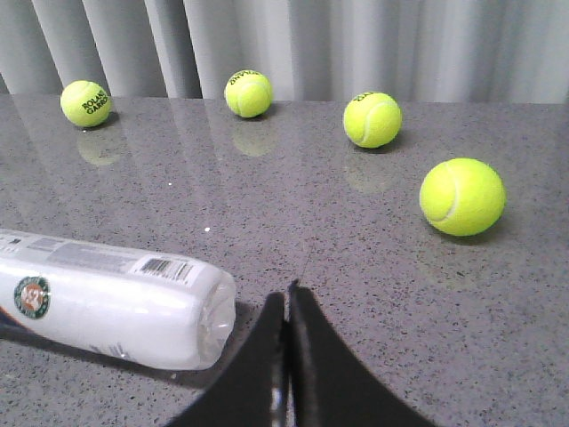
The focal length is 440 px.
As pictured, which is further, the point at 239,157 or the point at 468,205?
the point at 239,157

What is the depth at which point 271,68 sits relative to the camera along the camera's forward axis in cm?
68.8

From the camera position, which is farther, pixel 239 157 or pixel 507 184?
pixel 239 157

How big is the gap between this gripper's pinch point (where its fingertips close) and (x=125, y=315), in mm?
178

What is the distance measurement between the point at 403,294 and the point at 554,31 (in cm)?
44.2

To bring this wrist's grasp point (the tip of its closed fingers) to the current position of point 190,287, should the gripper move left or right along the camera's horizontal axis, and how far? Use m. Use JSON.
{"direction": "left", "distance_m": 0.057}

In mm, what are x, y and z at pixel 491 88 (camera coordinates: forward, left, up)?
(638, -302, 166)

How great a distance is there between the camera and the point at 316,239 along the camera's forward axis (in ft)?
1.308

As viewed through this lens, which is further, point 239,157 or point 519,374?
point 239,157

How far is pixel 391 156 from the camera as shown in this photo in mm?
512

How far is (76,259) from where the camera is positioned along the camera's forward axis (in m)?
0.285

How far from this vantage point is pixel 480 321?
309 mm

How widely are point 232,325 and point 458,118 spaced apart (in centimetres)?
42.9

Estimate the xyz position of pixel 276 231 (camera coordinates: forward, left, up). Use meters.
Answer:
(0.413, 0.005, -0.027)

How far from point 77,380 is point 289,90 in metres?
0.512

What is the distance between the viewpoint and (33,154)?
605mm

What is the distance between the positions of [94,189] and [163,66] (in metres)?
0.309

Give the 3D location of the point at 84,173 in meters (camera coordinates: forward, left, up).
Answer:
(0.547, 0.246, 0.038)

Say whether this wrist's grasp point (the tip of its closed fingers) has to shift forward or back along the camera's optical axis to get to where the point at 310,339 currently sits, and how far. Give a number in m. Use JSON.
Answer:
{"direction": "back", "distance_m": 0.029}

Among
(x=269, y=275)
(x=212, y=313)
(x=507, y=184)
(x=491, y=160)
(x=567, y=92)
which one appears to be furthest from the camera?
(x=567, y=92)

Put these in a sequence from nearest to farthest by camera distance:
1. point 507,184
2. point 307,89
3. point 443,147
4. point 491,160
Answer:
1. point 507,184
2. point 491,160
3. point 443,147
4. point 307,89

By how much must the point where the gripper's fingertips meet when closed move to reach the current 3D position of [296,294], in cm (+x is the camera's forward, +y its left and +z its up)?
(-0.7, -0.1, 0.9)

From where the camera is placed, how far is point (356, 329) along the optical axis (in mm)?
313

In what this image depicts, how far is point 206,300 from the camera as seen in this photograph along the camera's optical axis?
26.2cm

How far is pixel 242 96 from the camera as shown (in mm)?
603

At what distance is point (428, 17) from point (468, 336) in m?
0.461

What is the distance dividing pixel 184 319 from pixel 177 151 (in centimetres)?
35.5
